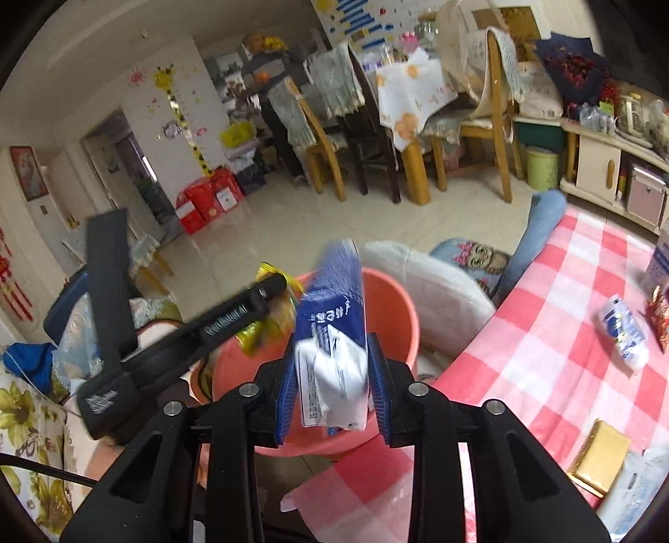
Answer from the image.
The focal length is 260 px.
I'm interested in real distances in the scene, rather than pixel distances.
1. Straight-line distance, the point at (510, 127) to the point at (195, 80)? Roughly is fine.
From the point at (510, 127) to the point at (195, 80) it is 127 inches.
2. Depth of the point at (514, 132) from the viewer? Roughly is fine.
The distance between the camera and the point at (514, 132) comes out to 40 inches.
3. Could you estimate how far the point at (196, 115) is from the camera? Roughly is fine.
From the look of it, the point at (196, 115) is 90 inches from the camera.
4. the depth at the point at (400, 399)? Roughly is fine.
The distance between the lens and the point at (400, 399) is 3 inches.
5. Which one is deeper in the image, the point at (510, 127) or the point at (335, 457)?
Of the point at (335, 457) and the point at (510, 127), the camera is farther from the point at (510, 127).
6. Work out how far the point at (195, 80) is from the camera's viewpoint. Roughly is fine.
The camera depth at the point at (195, 80) is 81 inches.
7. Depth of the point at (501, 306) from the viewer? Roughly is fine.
The camera is separated from the point at (501, 306) by 10 inches.
